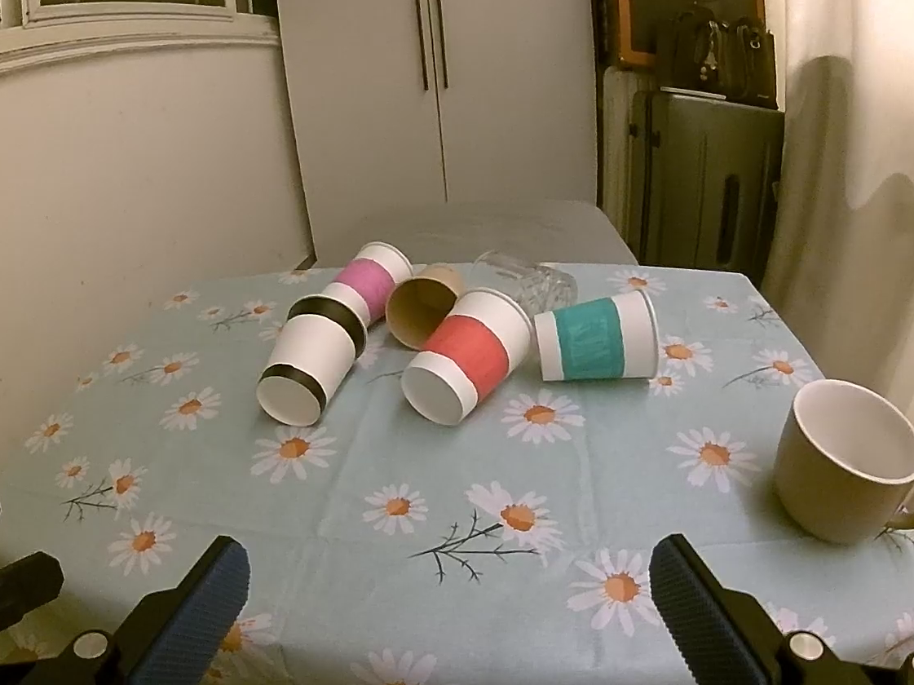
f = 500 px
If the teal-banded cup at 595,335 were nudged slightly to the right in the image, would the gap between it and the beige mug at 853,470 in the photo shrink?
yes
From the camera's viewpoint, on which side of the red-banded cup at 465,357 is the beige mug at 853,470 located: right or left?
right
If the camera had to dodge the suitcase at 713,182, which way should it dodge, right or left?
left
